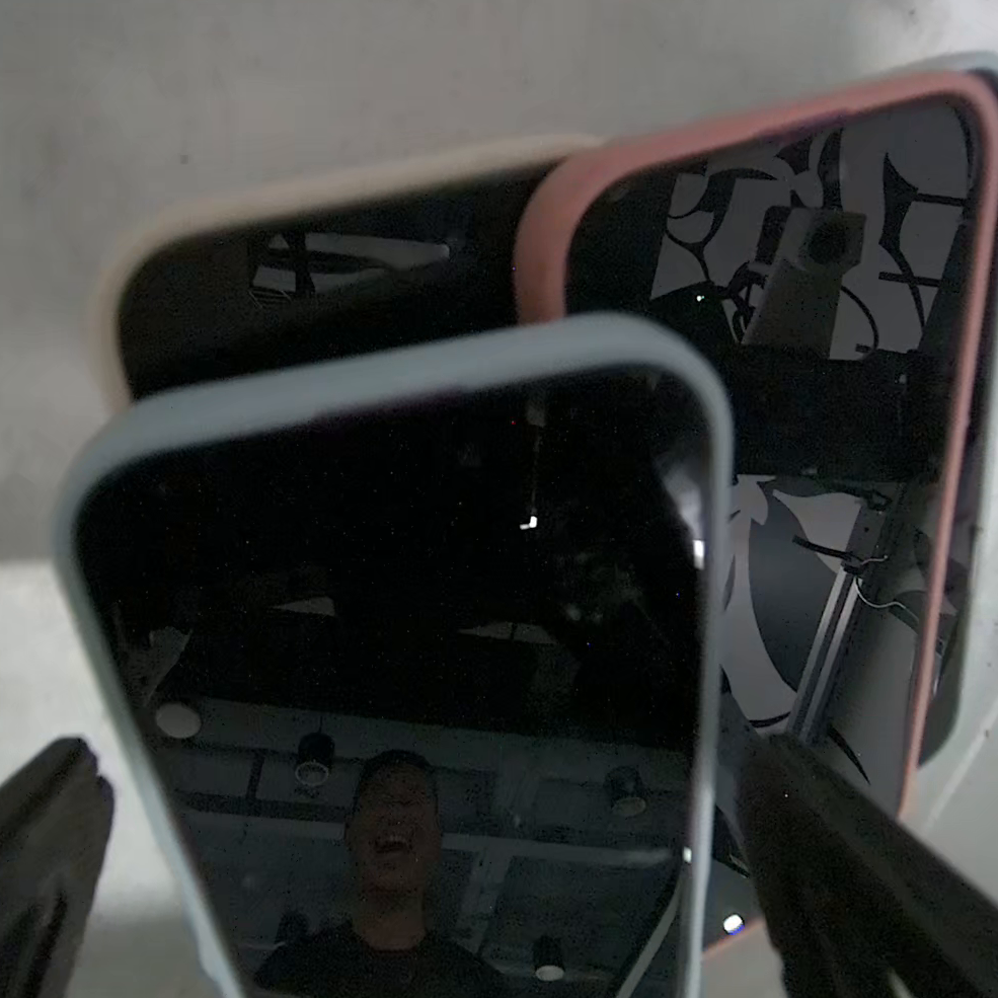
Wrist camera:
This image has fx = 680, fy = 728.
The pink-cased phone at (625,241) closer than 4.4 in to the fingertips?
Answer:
yep
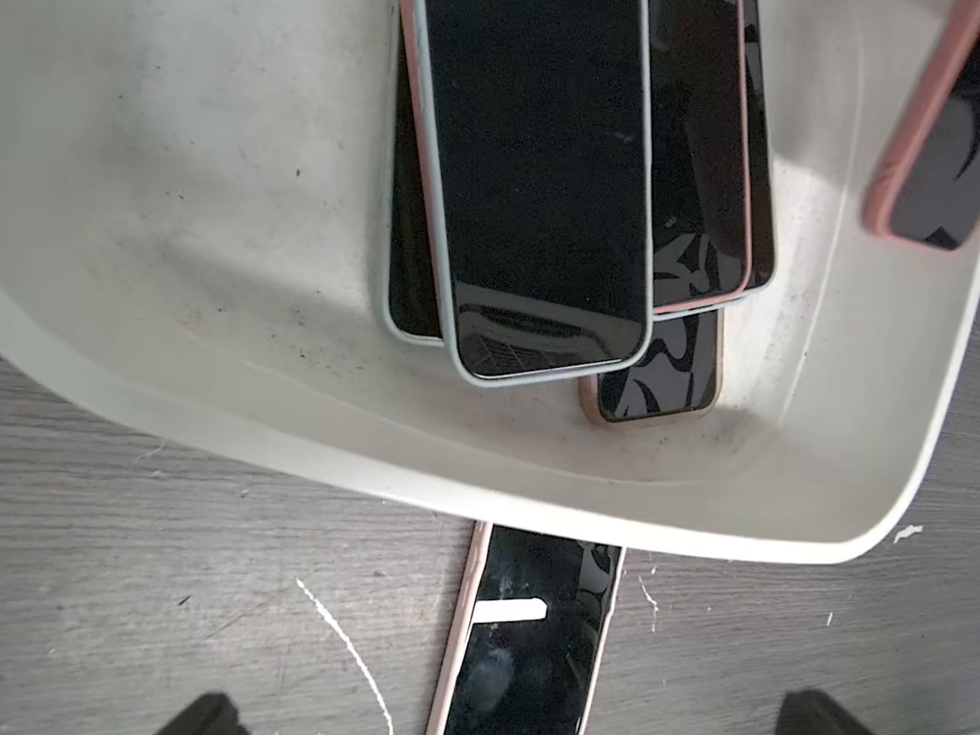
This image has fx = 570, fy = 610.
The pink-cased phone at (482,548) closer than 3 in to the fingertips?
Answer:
nope
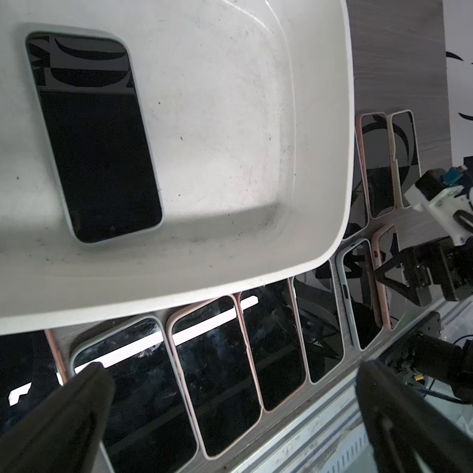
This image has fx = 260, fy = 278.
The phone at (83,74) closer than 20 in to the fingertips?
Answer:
yep
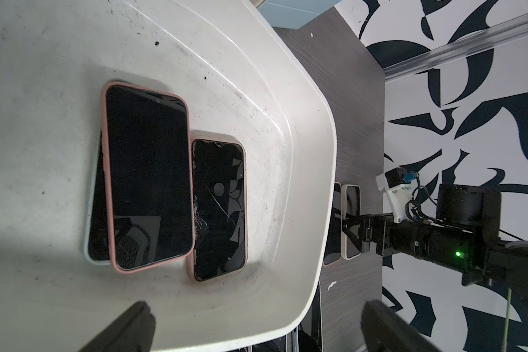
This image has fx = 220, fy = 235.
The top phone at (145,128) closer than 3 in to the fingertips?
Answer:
nope
